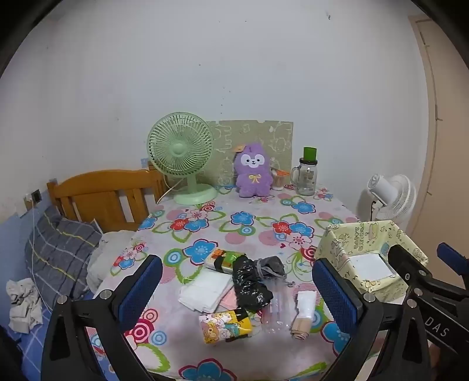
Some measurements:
**Question:** If you slide a sheet of paper down over the printed photo from its top edge, which of the white-beige roll or the green lid gets hidden first?
A) the green lid B) the white-beige roll
**Answer:** A) the green lid

**Question:** Would it be wrong to deny that the grey pouch is to the left of the green desk fan, from the camera's perspective?
A) no B) yes
**Answer:** A) no

**Question:** Reading the picture as a north-up map, is the yellow cartoon tissue pack seen at (225, 326) further north than the green-orange pack seen at (224, 258)?
A) no B) yes
**Answer:** A) no

**Question:** Which piece, left or right, would the green-orange pack seen at (224, 258) land in if the picture were sliced top to bottom at a point between the green-orange pack seen at (224, 258) and the white-beige roll?
A) left B) right
**Answer:** A) left

**Question:** After the wrist spins the camera half a turn around its viewing axis, where would the green lid be relative to the green-orange pack seen at (224, 258): left or right?
A) left B) right
**Answer:** A) left

**Question:** To tow the green lid closer to the centre of the photo, which side of it should the rope be tied to, left or right?
A) right B) left
**Answer:** B) left

